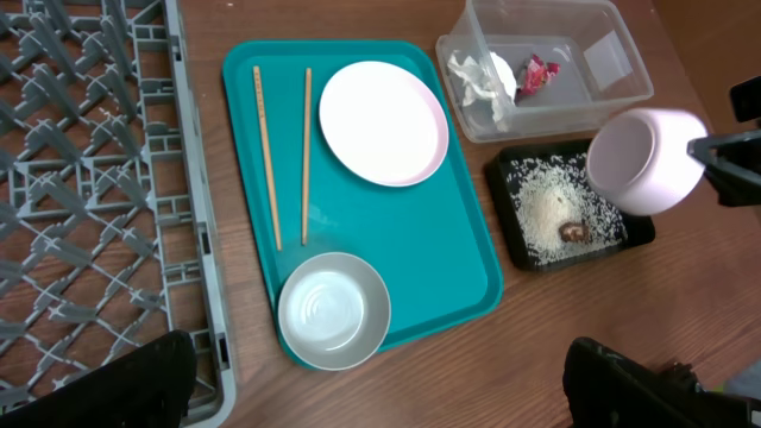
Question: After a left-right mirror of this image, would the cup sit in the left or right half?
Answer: left

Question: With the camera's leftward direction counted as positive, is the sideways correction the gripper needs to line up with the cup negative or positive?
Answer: negative

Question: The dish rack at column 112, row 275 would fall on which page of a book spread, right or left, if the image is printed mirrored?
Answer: right

